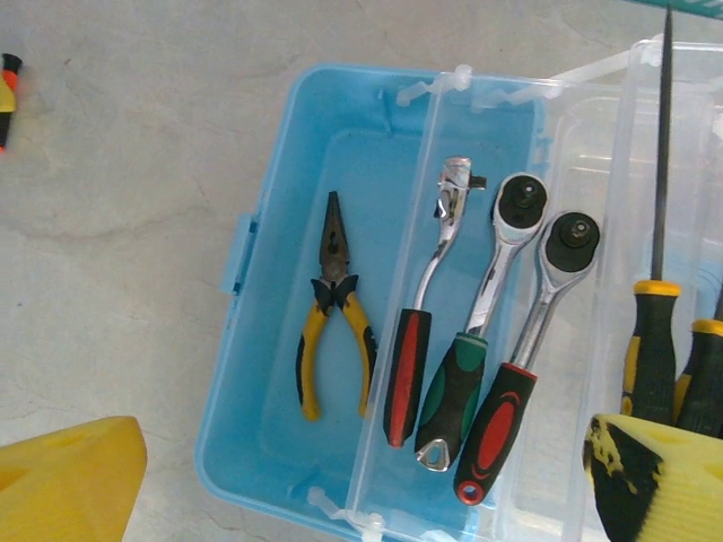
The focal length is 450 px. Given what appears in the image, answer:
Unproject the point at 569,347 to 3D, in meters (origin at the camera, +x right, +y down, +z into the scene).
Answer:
(0.139, 0.048, 0.286)

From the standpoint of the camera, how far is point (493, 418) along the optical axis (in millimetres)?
202

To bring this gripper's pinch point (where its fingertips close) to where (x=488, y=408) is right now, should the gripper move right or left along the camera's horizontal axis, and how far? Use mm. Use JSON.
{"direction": "right", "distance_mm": 60}

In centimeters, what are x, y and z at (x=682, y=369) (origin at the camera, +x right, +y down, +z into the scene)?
(13.7, 4.1, 18.5)

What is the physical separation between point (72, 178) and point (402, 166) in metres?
0.29

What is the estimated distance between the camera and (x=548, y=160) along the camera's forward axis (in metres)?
0.25

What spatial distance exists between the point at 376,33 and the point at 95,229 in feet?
0.95

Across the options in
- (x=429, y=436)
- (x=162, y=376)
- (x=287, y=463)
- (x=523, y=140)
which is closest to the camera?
(x=429, y=436)

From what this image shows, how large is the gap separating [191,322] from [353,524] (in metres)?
0.20

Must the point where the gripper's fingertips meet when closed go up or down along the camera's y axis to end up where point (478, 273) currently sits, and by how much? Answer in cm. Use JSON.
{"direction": "up", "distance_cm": 3.4}

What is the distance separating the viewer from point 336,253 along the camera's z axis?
315 mm

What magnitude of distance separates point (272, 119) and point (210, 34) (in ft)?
0.36

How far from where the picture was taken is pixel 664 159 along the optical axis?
0.578 ft

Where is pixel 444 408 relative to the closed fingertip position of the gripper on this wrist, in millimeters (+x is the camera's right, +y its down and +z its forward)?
(40, 28, 114)

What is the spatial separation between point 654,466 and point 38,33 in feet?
1.90

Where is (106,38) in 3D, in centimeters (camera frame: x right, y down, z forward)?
(-23.7, -22.2, 41.8)

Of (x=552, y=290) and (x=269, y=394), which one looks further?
(x=269, y=394)

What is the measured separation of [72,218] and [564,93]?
0.39m

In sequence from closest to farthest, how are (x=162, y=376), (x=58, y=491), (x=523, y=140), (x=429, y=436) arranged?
(x=58, y=491), (x=429, y=436), (x=523, y=140), (x=162, y=376)

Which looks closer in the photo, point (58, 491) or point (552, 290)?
point (58, 491)

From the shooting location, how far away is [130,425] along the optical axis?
89mm

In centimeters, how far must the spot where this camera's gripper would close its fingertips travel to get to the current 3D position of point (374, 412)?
12.3

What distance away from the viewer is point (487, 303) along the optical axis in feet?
0.72

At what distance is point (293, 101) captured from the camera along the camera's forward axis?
0.907 ft

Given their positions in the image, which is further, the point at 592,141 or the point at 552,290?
the point at 592,141

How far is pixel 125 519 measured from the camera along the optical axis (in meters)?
0.09

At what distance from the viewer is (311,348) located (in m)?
0.30
